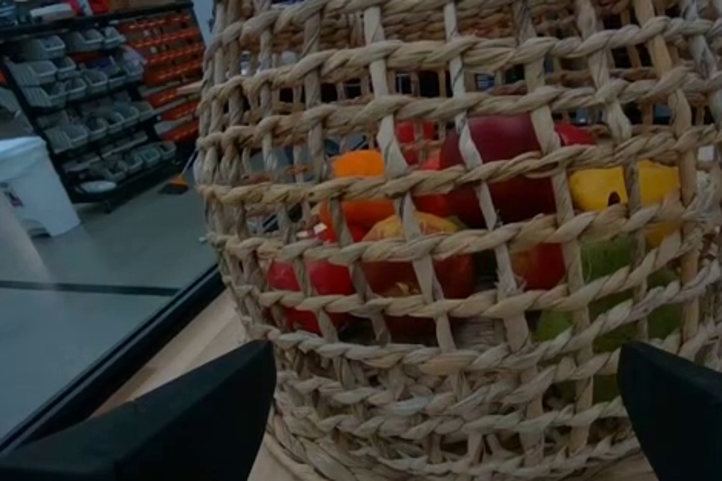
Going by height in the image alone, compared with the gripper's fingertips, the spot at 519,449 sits lower.
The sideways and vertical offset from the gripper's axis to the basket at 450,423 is 5 mm right and 69 mm down.
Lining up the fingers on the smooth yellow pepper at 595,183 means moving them 57 mm right and 27 mm up.
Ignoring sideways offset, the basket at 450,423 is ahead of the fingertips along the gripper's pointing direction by 76 mm.
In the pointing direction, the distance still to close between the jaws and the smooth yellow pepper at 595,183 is 88 mm.
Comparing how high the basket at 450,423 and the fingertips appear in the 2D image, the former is lower.
